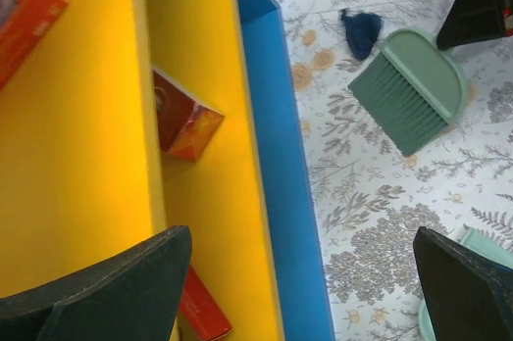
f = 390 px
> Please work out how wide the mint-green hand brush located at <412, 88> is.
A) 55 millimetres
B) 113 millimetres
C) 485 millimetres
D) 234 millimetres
B
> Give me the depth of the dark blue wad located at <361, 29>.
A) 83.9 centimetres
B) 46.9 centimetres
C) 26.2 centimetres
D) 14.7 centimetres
B
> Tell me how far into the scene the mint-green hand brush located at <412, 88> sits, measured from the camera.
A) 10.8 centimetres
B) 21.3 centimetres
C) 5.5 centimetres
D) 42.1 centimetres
D
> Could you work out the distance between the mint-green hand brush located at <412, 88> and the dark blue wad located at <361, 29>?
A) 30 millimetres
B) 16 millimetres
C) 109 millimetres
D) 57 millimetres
C
